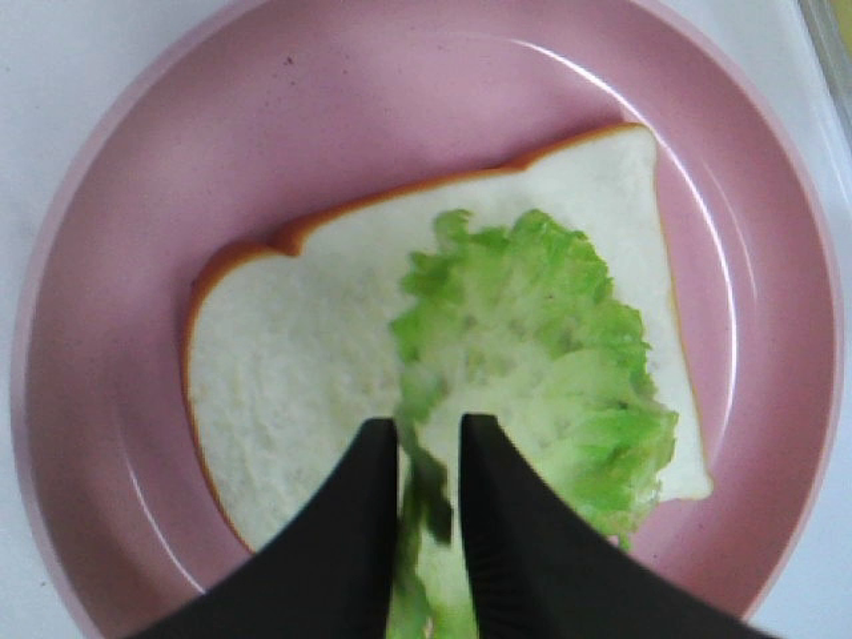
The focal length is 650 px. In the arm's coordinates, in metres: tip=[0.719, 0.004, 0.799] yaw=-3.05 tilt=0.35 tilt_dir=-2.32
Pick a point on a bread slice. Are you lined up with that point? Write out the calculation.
Bread slice: pixel (293, 360)
Going straight down, the gripper lands at: (379, 403)
Error right in the picture ≈ -0.019 m
Error up in the picture ≈ 0.011 m
Picture right, in the arm's axes = (cos(yaw), sin(yaw)) = (cos(-3.05), sin(-3.05)) = (-0.996, -0.091)
Picture up, in the arm's axes = (-sin(yaw), cos(yaw)) = (0.091, -0.996)
Move = error right × picture right + error up × picture up = -0.019 × (-0.996, -0.091) + 0.011 × (0.091, -0.996) = (0.020, -0.009) m
Goal = tip + move = (0.719, 0.004) + (0.020, -0.009) = (0.739, -0.005) m
Distance to move = √(0.020² + (-0.009)²) = 0.022 m
Lined up (within 0.02 m)? 0.022 ≥ 0.02, so no
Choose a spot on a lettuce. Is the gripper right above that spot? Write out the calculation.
Lettuce: pixel (533, 346)
Going straight down, the gripper lands at: (379, 403)
Error right in the picture ≈ 0.038 m
Error up in the picture ≈ 0.014 m
Picture right, in the arm's axes = (cos(yaw), sin(yaw)) = (cos(-3.05), sin(-3.05)) = (-0.996, -0.091)
Picture up, in the arm's axes = (-sin(yaw), cos(yaw)) = (0.091, -0.996)
Move = error right × picture right + error up × picture up = 0.038 × (-0.996, -0.091) + 0.014 × (0.091, -0.996) = (-0.037, -0.017) m
Goal = tip + move = (0.719, 0.004) + (-0.037, -0.017) = (0.682, -0.013) m
Distance to move = √((-0.037)² + (-0.017)²) = 0.041 m
Lined up (within 0.02 m)? 0.041 ≥ 0.02, so no
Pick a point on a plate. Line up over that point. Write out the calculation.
Plate: pixel (120, 266)
Going straight down, the gripper lands at: (379, 403)
Error right in the picture ≈ -0.057 m
Error up in the picture ≈ 0.031 m
Picture right, in the arm's axes = (cos(yaw), sin(yaw)) = (cos(-3.05), sin(-3.05)) = (-0.996, -0.091)
Picture up, in the arm's axes = (-sin(yaw), cos(yaw)) = (0.091, -0.996)
Move = error right × picture right + error up × picture up = -0.057 × (-0.996, -0.091) + 0.031 × (0.091, -0.996) = (0.060, -0.026) m
Goal = tip + move = (0.719, 0.004) + (0.060, -0.026) = (0.779, -0.022) m
Distance to move = √(0.060² + (-0.026)²) = 0.065 m
Lined up before the move (within 0.02 m)? 0.065 ≥ 0.02, so no
